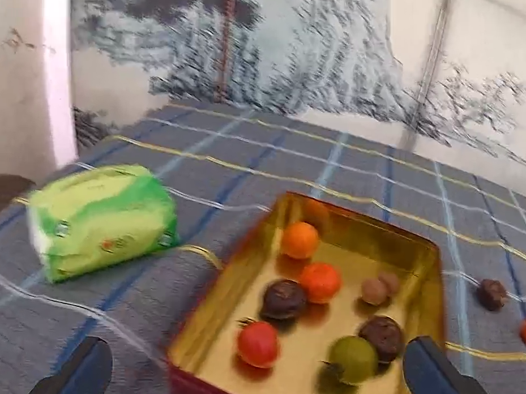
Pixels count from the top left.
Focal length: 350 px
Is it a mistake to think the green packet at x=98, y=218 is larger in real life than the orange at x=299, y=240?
no
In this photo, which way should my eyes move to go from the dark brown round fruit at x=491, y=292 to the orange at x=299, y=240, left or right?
left
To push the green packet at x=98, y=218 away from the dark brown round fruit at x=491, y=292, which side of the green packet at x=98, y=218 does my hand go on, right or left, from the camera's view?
right
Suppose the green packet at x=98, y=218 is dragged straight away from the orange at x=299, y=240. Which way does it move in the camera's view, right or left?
left
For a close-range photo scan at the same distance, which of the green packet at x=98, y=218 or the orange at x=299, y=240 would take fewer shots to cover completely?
the orange
